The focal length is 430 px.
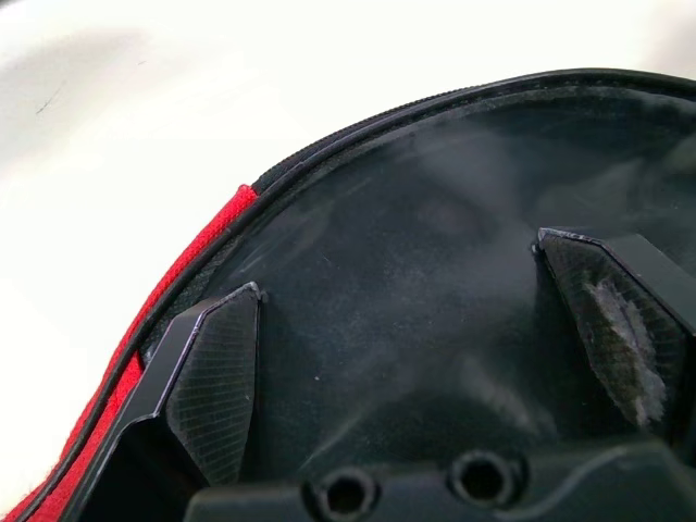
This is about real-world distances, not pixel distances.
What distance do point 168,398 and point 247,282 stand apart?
0.04 meters

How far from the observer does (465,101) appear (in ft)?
0.38

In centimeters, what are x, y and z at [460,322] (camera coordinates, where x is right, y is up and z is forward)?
(2.6, -1.3, 9.3)

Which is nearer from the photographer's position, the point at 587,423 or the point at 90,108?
the point at 587,423

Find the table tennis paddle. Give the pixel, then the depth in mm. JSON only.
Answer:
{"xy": [435, 250], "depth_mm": 102}

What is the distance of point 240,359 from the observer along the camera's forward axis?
0.270 ft

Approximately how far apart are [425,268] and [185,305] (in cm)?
5.8

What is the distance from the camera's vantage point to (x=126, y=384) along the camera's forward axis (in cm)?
9.8

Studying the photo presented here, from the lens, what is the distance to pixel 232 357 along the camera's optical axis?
79mm

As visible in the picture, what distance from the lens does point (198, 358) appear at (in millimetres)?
69

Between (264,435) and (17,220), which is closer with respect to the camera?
(264,435)

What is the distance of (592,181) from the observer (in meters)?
0.10

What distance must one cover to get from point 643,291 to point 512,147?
5.9 cm

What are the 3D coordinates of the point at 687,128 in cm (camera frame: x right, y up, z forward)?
(8.5, 3.2, 10.4)

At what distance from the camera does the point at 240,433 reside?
0.08 metres

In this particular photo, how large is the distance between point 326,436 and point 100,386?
53mm

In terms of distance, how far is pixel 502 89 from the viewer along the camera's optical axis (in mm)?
114
